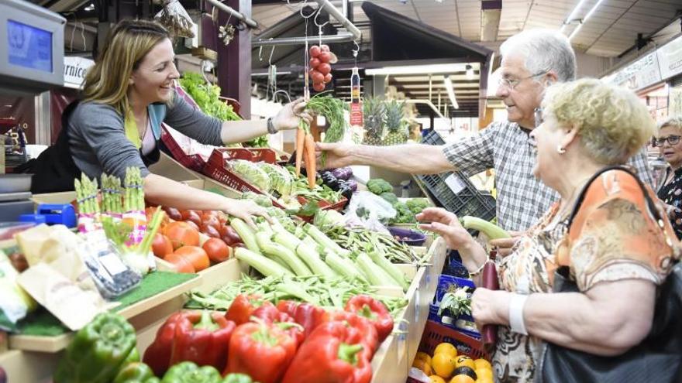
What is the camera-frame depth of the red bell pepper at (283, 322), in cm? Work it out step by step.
Edges: (254, 309), (304, 336)
Actual span across the line of sight ≈ 16.7 cm
Apparent span = √((304 − 254)² + (336 − 309)²) = 57 px
Focal length ≈ 570 px
Distance from the camera = focal length × actual span ÷ apparent span = 570 × 16.7 ÷ 57 = 167.0 cm
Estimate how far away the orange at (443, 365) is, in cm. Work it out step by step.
Edges: (443, 353), (443, 378)
Actual span across the line of sight ≈ 14.3 cm
Apparent span = 378 − 353 = 25 px
Distance from the camera = focal length × actual span ÷ apparent span = 570 × 14.3 ÷ 25 = 326.0 cm
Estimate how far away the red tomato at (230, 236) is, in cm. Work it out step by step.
Edges: (223, 226), (236, 245)
Actual span across the line of sight ≈ 11.8 cm
Apparent span = √((236 − 223)² + (245 − 226)²) = 23 px
Distance from the camera = focal length × actual span ÷ apparent span = 570 × 11.8 ÷ 23 = 292.4 cm
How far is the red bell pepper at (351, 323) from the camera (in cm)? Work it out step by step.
Edges: (330, 311), (376, 350)
Actual span across the line of sight ≈ 18.1 cm
Apparent span = √((376 − 330)² + (350 − 311)²) = 60 px
Distance from the camera = focal length × actual span ÷ apparent span = 570 × 18.1 ÷ 60 = 171.9 cm
